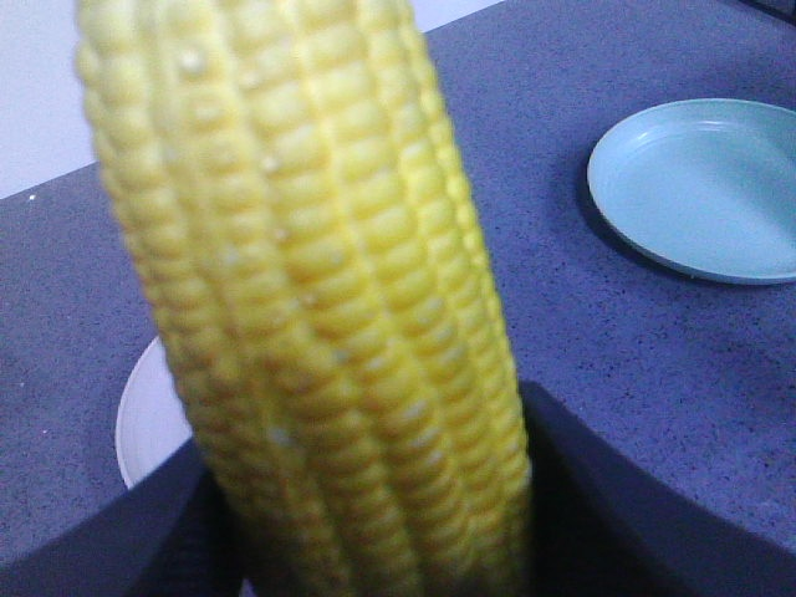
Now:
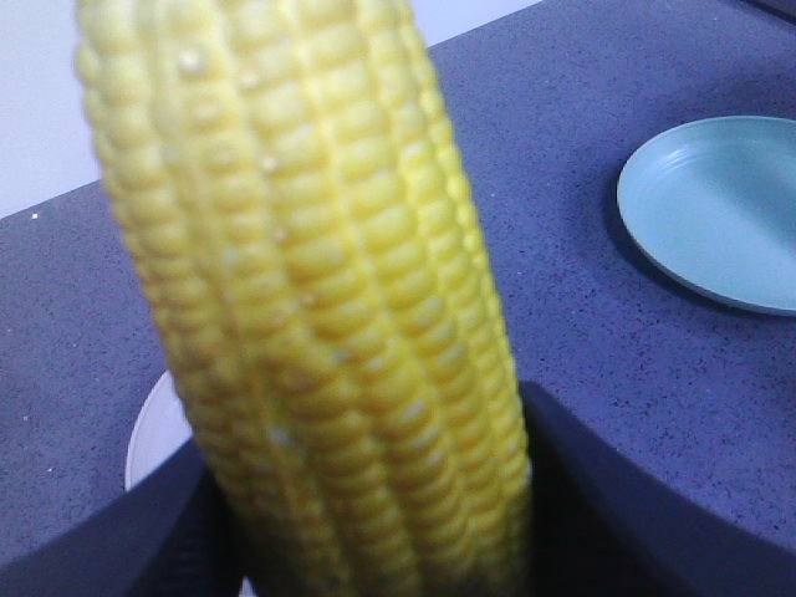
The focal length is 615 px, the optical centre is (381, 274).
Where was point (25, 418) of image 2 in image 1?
[21, 384]
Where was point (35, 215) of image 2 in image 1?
[32, 197]
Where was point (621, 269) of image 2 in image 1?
[590, 243]
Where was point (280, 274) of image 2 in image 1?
moved
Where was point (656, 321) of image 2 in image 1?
[621, 290]
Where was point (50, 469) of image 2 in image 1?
[44, 431]
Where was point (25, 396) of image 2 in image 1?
[21, 364]
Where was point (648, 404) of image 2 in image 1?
[611, 366]
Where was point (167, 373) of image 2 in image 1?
[155, 344]
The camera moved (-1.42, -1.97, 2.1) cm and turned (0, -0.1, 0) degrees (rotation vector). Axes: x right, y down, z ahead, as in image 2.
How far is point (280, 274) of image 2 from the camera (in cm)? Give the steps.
In image 1: it moved, so can't triangulate
Estimated depth ≈ 7.1 cm
